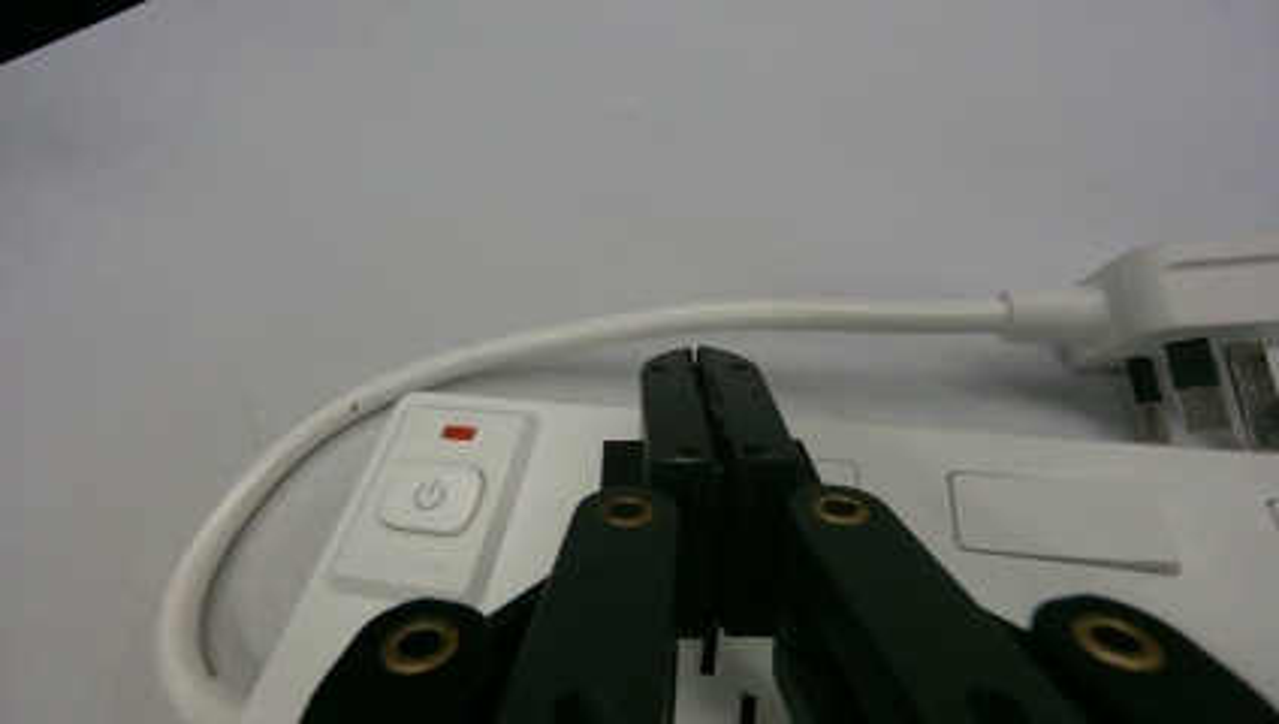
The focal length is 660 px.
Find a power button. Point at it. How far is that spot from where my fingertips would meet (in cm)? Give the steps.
Where the fingertips would meet: pixel (690, 399), depth: about 11.2 cm
Power button: pixel (432, 490), depth: about 11.7 cm
Forward = object depth - fingertip depth = 11.7 - 11.2 = 0.5 cm
Right of the fingertips: about -4.6 cm
Down from the fingertips: about 1.6 cm
Total distance = sqrt(forward^2 + right^2 + down^2) = sqrt(0.5^2 + (-4.6)^2 + 1.6^2) = 4.9 cm
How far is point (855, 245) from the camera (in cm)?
17.9
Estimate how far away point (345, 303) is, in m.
0.194
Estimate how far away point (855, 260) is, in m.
0.175
